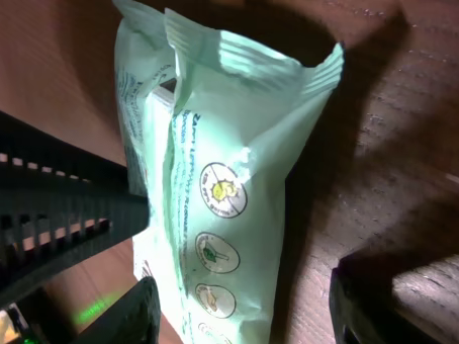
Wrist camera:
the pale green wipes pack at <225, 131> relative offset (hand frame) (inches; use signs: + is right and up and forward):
[-0.1, 1.8, 0.6]
